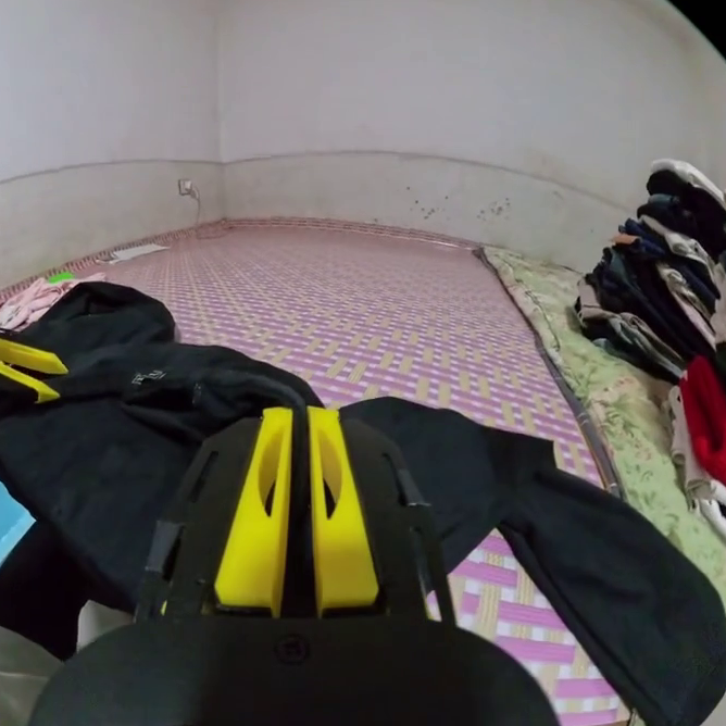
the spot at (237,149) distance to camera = 1.8 m
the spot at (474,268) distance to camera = 1.3 m
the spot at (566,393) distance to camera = 0.5 m
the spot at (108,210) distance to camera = 1.2 m
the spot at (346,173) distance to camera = 1.8 m
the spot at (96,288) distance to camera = 0.5 m
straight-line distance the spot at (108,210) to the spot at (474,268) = 1.9 m
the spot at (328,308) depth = 0.7 m
